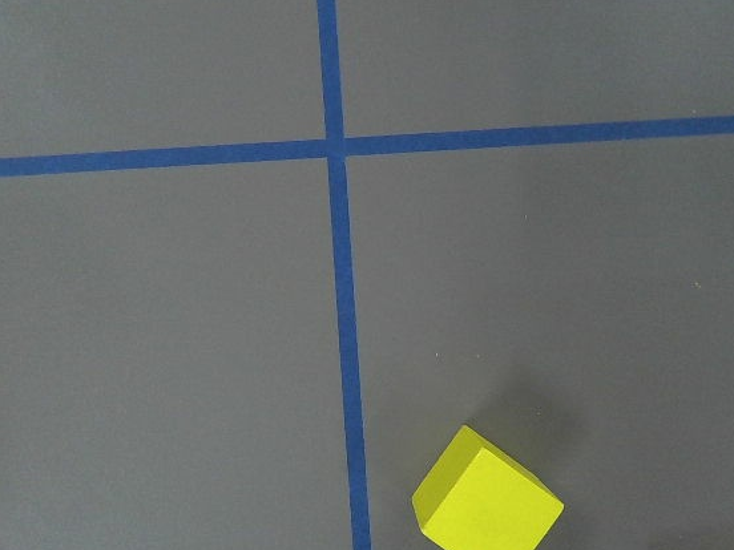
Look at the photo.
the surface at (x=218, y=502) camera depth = 33 cm
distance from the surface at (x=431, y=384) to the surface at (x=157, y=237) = 17 cm
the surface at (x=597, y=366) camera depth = 34 cm
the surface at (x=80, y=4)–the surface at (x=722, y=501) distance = 44 cm
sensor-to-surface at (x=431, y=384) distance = 34 cm
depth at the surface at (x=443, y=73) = 34 cm
